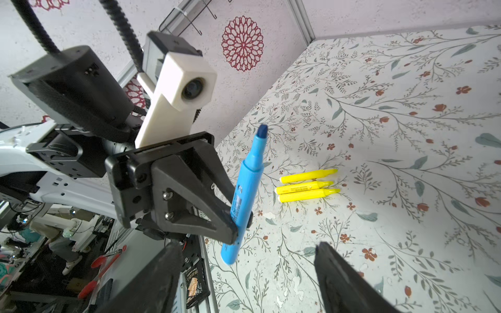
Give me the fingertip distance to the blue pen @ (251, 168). I'd put it at 4.3cm.
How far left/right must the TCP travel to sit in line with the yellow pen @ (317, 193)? I'd say 12.9cm right.
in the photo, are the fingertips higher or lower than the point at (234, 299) In the photo, the fingertips appear higher than the point at (234, 299).
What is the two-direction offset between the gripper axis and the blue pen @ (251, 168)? Shift 0.1cm right and 3.4cm up.
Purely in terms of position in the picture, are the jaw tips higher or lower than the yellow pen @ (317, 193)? The jaw tips are lower in the picture.
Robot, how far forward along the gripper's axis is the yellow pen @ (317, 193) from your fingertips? About 20.5cm along the axis.
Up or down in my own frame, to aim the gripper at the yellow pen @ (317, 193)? Shift down.
